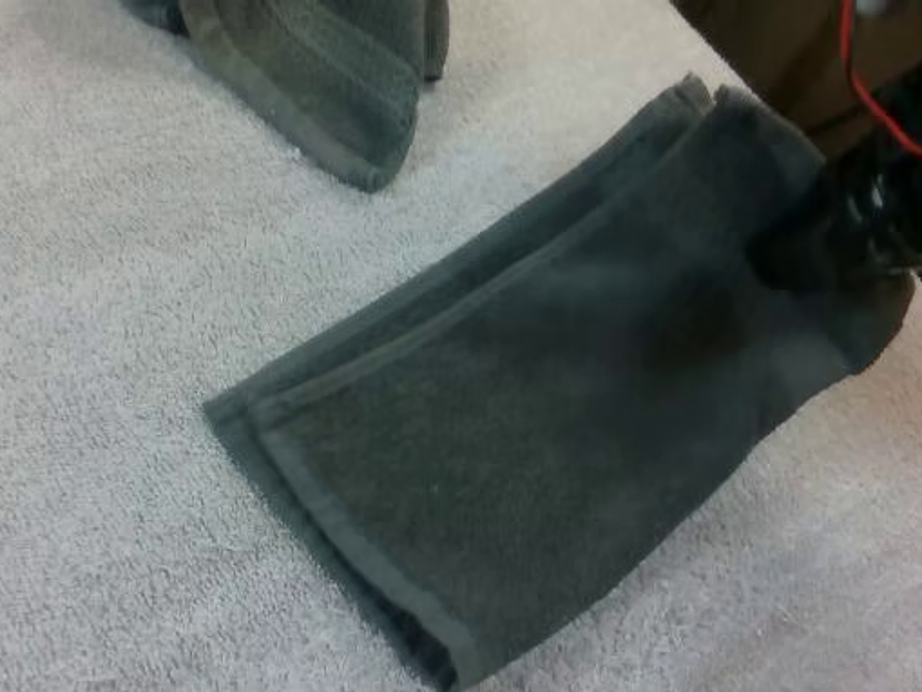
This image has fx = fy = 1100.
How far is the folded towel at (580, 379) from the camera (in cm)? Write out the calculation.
Real size ≈ 14.8 cm
Edge pixels: (476, 237), (683, 519)
Size in the image = √((683 - 476)² + (519 - 237)²) = 350 px
Depth = focal length × real size / size in the image = 1100 × 14.8 / 350 = 46.5 cm
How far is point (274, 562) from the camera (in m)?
0.381
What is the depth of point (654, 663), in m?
0.425
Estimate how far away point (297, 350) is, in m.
0.424
